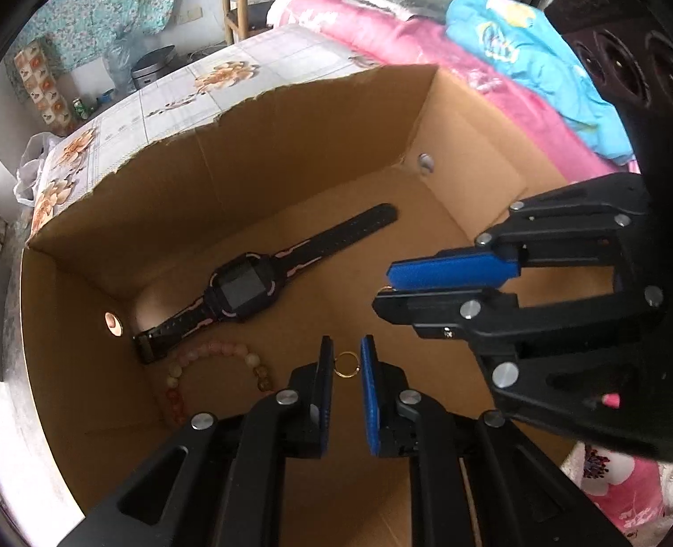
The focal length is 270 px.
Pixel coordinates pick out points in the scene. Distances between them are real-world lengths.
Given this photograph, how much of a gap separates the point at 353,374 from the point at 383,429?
10.8 centimetres

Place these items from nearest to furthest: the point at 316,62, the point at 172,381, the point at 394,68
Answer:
the point at 394,68 < the point at 172,381 < the point at 316,62

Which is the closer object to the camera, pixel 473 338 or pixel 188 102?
pixel 473 338

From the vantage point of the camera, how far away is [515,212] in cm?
10.0

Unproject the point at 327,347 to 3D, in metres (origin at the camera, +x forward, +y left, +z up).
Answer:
(0.107, 0.004, -0.030)

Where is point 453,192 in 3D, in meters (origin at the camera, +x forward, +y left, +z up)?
(0.211, -0.100, 0.070)

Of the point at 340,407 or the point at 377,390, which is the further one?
the point at 340,407

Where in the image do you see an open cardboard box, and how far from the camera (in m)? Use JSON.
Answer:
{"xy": [298, 128], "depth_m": 0.148}

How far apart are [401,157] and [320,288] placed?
14.8cm

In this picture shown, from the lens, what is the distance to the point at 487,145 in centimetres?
15.5

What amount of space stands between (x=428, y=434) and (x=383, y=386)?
0.026 meters

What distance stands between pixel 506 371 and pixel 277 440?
64mm

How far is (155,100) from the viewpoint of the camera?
285 millimetres

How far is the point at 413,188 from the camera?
23.5 cm

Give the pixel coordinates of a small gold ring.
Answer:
(346, 364)

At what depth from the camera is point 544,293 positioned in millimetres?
160

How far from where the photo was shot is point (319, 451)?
0.213 feet

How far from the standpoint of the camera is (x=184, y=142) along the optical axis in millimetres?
110

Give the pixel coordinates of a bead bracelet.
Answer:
[209, 372]

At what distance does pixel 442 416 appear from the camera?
0.066 m

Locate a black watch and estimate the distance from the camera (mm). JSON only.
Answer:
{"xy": [236, 288], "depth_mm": 174}
